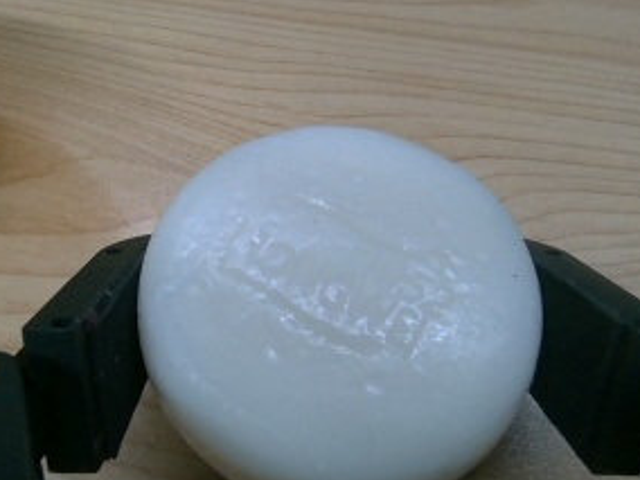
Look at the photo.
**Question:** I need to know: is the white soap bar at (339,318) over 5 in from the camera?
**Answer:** no

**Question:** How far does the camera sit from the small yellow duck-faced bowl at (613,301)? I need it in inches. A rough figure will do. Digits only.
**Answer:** can't see any small yellow duck-faced bowl

